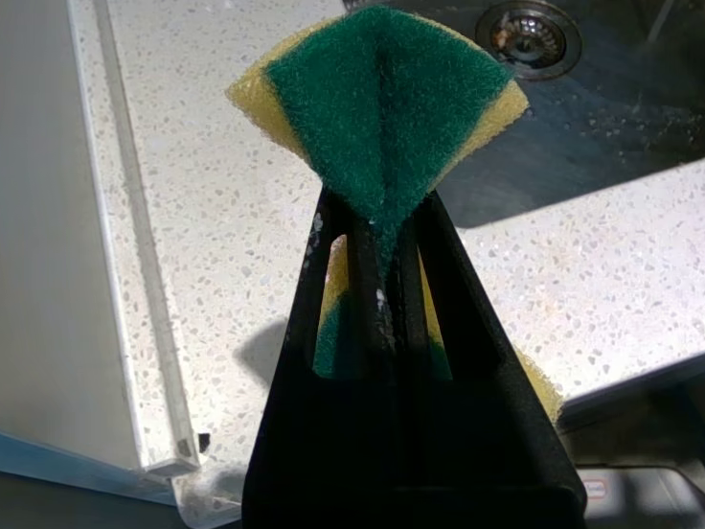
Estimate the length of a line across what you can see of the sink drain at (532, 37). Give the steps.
Actual size ≈ 11.3 cm
Endpoints: (494, 6), (570, 68)
Size in pixels = √((570 − 494)² + (68 − 6)²) = 98 px
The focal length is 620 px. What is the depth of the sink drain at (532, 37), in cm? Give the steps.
Depth = focal length × actual size / size in pixels = 620 × 11.3 / 98 = 71.5 cm
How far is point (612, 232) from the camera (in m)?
0.336
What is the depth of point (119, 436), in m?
0.237
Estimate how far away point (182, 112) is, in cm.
38.5
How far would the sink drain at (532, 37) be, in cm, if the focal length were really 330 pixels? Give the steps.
Depth = focal length × actual size / size in pixels = 330 × 11.3 / 98 = 38.1 cm
